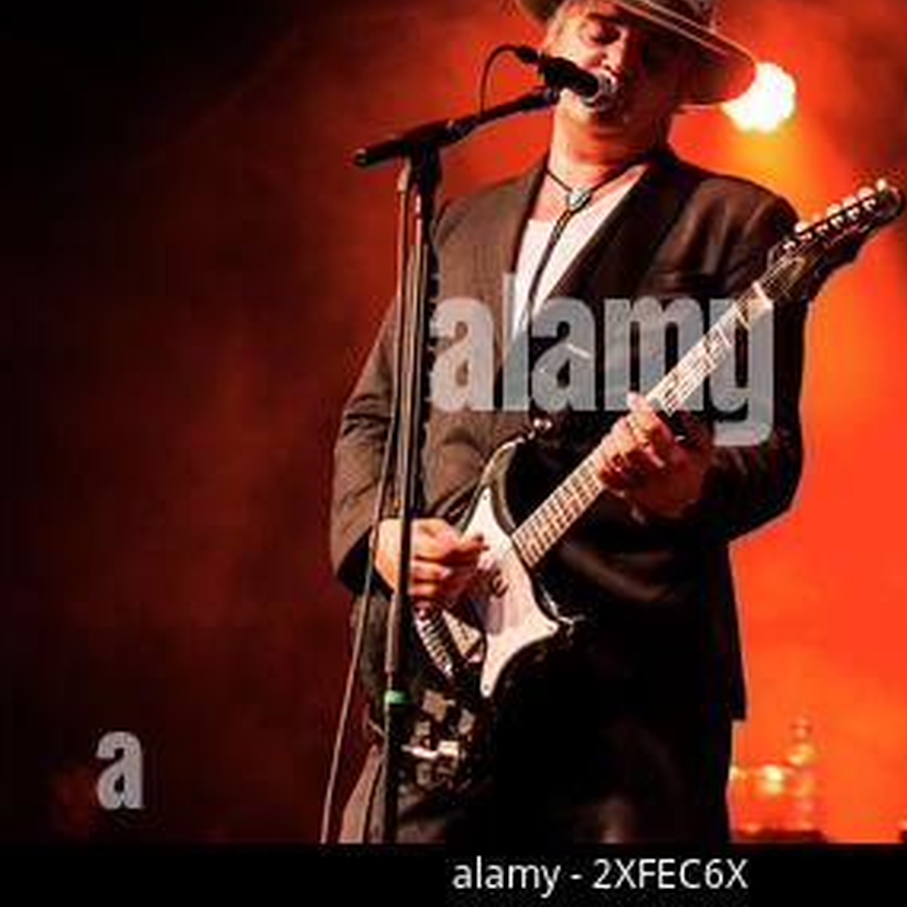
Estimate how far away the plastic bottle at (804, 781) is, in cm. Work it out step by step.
Edges: (798, 717), (807, 832)
Real span ≈ 38.3 cm
Span in the image = √((807 − 798)² + (832 − 717)²) = 115 px
Focal length ≈ 1970 px
Distance = focal length × real span ÷ span in the image = 1970 × 38.3 ÷ 115 = 656.1 cm
